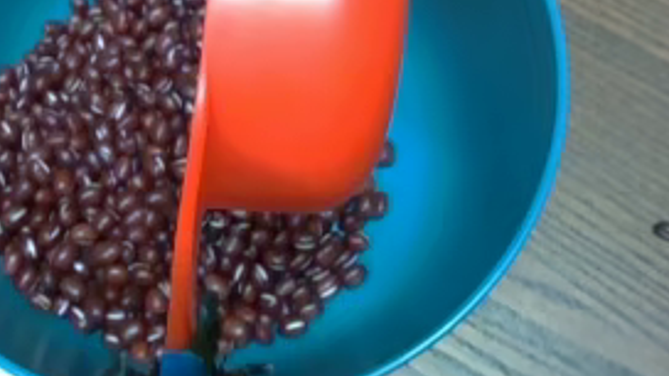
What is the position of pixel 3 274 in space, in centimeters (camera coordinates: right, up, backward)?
(-8.8, -2.3, -20.3)

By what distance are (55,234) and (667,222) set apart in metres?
0.205

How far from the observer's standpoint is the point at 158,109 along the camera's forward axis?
227 mm

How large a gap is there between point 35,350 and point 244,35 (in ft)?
0.321

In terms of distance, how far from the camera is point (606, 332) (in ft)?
0.919

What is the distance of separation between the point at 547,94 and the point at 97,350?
0.126m

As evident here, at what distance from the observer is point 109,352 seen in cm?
20.5

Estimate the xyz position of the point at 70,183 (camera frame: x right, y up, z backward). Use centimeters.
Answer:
(-7.4, 0.1, -21.5)

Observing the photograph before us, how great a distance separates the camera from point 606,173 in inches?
11.72

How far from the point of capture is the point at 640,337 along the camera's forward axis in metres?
0.281

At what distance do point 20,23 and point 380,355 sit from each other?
15.0 cm

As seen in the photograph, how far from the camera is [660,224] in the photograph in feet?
0.963

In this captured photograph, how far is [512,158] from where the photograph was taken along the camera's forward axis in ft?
0.652

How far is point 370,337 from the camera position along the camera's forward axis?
0.197 m

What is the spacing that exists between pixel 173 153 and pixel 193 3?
0.185ft

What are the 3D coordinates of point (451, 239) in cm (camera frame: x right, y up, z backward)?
(2.8, -1.3, -21.1)

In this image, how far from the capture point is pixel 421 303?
0.638ft
